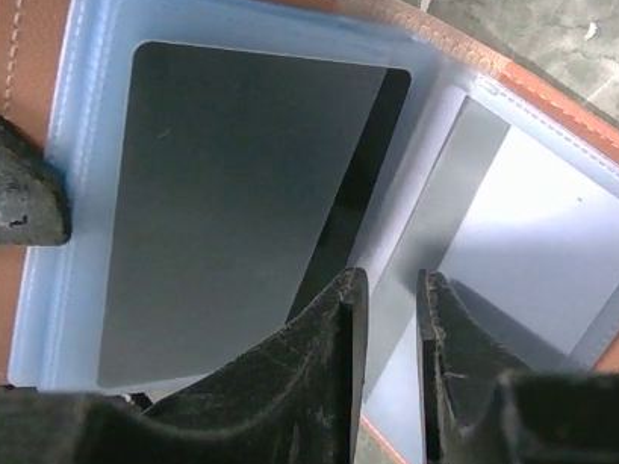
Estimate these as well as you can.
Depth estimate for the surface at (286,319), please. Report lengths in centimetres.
About 16.9 centimetres.
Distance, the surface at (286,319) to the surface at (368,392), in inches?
About 1.2 inches.
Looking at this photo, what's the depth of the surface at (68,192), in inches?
Estimated at 5.0 inches.
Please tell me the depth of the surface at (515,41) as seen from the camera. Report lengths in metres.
Roughly 0.132 metres from the viewpoint.
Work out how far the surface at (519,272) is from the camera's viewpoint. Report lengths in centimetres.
Maybe 13.5 centimetres.
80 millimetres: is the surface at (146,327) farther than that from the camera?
Yes.
